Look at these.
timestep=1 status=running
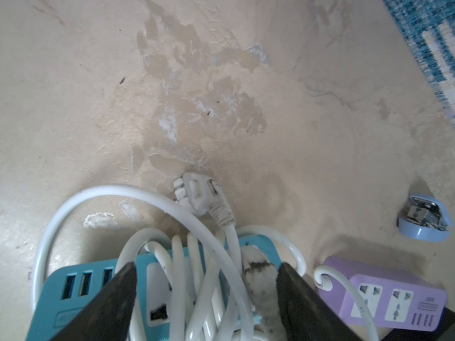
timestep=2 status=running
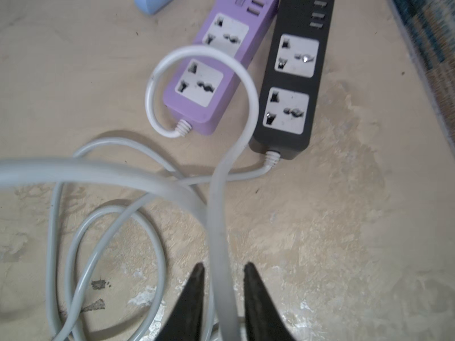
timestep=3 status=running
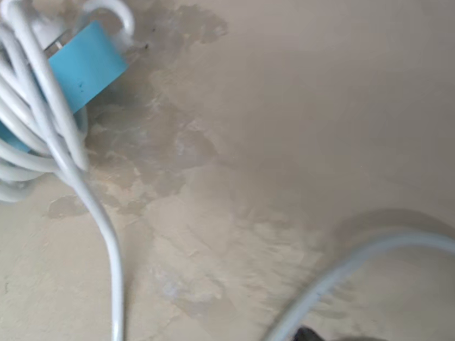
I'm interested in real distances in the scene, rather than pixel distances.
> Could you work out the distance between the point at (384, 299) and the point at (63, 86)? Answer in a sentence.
distance from the point at (384, 299) to the point at (63, 86) is roughly 204mm
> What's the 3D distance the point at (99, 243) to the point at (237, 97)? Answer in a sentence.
A straight line from the point at (99, 243) to the point at (237, 97) would be 127mm long.
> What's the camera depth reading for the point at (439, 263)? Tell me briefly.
The depth at the point at (439, 263) is 241mm.
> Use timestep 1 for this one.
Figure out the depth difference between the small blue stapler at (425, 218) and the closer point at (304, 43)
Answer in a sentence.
The front-to-back separation from the point at (304, 43) back to the small blue stapler at (425, 218) is 58mm.
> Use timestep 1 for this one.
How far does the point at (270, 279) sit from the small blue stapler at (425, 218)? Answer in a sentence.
The actual distance between the small blue stapler at (425, 218) and the point at (270, 279) is close to 251mm.
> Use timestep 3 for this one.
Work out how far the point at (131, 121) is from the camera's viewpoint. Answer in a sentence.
The point at (131, 121) has a depth from the camera of 243mm.
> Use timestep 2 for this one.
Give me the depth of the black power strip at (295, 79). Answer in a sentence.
Seen from the camera, the black power strip at (295, 79) lies at a depth of 169mm.
